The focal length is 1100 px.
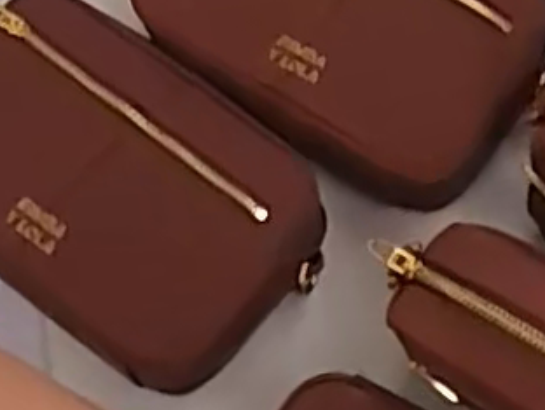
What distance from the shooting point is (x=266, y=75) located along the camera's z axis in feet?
1.714

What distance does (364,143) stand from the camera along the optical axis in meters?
0.515

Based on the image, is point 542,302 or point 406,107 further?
point 406,107

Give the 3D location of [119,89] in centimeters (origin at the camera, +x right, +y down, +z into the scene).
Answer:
(-7.1, -5.4, 52.4)

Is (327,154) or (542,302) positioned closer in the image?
(542,302)

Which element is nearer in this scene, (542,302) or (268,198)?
(542,302)

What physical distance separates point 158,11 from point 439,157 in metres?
0.154

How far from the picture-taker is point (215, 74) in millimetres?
527

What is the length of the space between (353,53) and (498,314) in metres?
0.160

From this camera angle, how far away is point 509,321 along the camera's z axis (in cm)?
41.1

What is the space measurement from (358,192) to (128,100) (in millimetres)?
122

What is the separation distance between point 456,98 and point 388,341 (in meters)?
0.126

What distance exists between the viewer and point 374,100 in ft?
1.682

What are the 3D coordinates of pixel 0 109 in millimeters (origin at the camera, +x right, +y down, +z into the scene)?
(-126, -45, 530)

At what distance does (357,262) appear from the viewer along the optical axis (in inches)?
21.84

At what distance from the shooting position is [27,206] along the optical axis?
50.3 cm

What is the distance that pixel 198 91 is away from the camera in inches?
20.78

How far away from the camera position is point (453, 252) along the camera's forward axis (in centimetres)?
44.2

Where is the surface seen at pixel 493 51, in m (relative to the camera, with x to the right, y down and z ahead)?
(0.103, -0.072, 0.508)

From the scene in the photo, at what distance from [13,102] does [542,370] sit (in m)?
0.276

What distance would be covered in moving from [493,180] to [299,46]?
0.133 m
